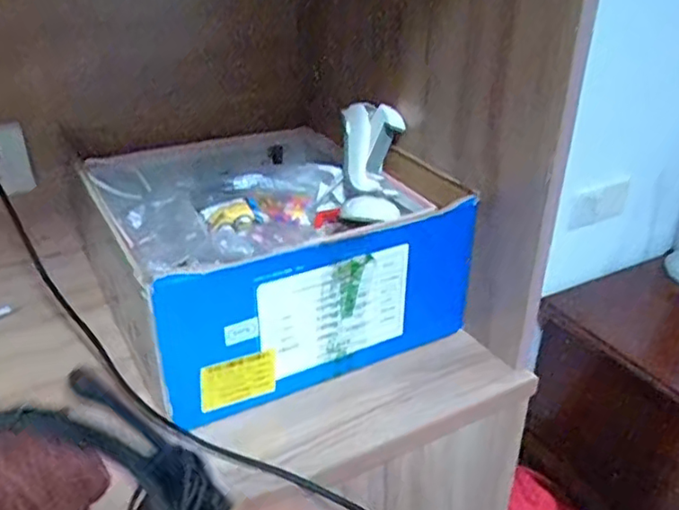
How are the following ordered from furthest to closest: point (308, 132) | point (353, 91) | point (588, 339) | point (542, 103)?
point (588, 339), point (308, 132), point (353, 91), point (542, 103)

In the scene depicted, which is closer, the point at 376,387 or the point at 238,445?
the point at 238,445

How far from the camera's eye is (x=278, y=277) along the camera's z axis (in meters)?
0.525

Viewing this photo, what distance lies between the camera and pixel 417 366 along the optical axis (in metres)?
0.634

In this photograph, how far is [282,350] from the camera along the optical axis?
1.853 feet

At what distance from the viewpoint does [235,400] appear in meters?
0.557

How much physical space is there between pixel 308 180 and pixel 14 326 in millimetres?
343

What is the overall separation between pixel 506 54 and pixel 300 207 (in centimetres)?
23.5

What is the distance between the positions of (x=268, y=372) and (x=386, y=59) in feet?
1.099

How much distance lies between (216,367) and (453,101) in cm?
32.6

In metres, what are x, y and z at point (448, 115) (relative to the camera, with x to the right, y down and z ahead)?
(0.105, -0.135, 0.619)

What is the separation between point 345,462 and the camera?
53.8cm

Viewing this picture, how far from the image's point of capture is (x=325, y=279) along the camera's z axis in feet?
1.798

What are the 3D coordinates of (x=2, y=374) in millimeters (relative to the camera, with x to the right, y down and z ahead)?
(-317, 113, 604)

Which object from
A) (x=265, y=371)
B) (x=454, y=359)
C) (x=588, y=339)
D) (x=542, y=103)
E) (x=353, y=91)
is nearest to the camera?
(x=542, y=103)

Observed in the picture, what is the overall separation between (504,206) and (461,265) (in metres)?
0.077

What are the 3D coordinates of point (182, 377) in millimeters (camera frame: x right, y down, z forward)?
(-128, 100, 523)

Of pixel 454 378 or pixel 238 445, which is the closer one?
pixel 238 445

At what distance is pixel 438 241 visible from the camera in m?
0.598

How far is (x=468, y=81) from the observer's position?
576 mm

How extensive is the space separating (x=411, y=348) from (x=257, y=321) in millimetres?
180

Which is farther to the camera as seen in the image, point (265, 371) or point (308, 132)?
point (308, 132)

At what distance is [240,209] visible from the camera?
0.593 m
